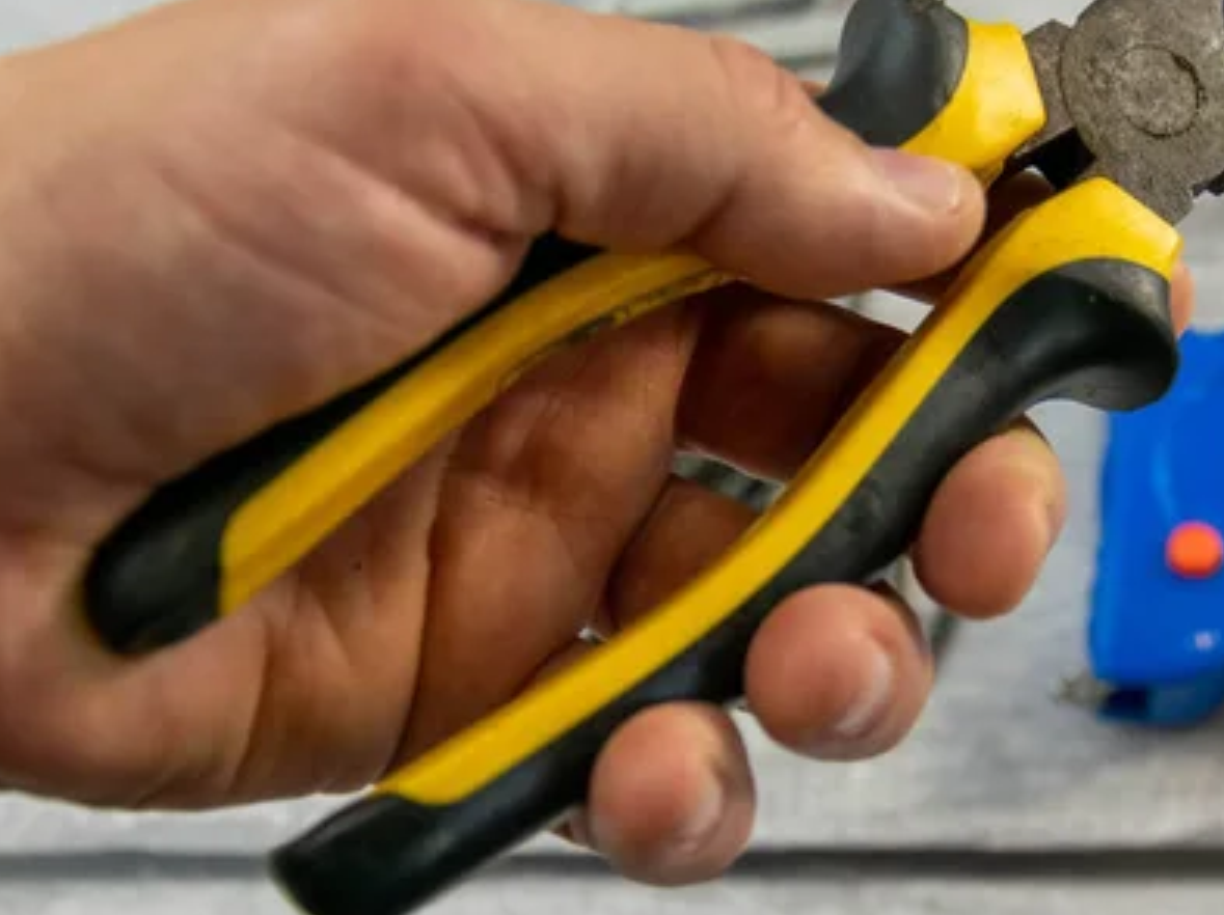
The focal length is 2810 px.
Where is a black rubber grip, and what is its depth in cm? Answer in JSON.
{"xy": [858, 539], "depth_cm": 33.6}
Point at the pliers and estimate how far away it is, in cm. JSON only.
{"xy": [926, 412], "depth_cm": 33.9}
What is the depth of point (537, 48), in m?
0.327
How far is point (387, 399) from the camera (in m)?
0.330
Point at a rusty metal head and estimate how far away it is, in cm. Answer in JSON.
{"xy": [1222, 48], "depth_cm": 34.7}
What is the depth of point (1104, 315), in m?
0.337
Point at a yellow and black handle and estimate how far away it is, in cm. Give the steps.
Position in the image: (515, 331)
Edges: (94, 611), (1020, 32)
Size in the image = sqrt((1020 - 94)^2 + (611 - 32)^2) = 1092 px
Physical size ≈ 12.9 cm
Depth = focal length * physical size / size in the image = 2810 * 12.9 / 1092 = 33.2 cm
